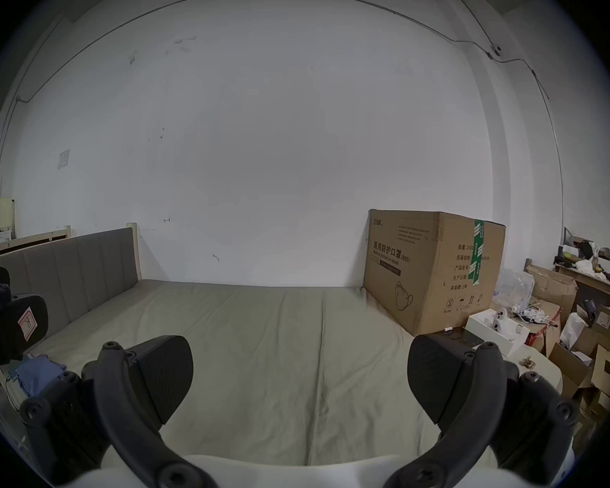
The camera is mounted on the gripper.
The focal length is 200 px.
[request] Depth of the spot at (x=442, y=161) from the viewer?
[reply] That's 1185 mm.
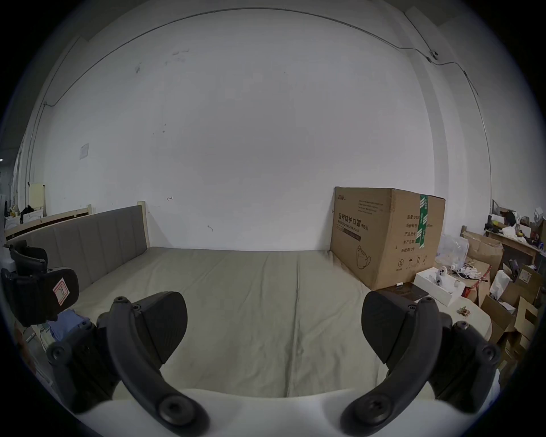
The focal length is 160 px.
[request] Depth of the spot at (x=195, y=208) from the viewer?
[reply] That's 1097 mm.
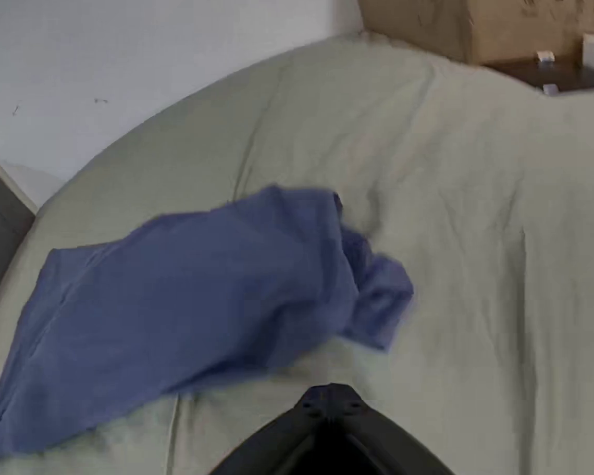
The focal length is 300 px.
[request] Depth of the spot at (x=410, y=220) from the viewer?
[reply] That's 223 mm.
